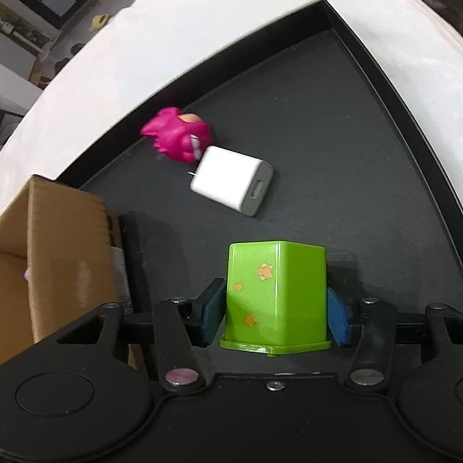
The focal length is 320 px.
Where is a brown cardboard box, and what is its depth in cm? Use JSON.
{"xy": [54, 231], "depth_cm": 18.8}
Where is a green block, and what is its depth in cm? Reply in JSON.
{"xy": [277, 283], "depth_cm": 12.4}
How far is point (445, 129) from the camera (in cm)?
17.2
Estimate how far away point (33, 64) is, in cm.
209.4
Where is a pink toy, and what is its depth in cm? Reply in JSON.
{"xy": [180, 134], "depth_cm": 22.0}
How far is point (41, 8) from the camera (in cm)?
195.7
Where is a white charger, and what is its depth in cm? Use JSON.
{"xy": [236, 180], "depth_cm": 20.5}
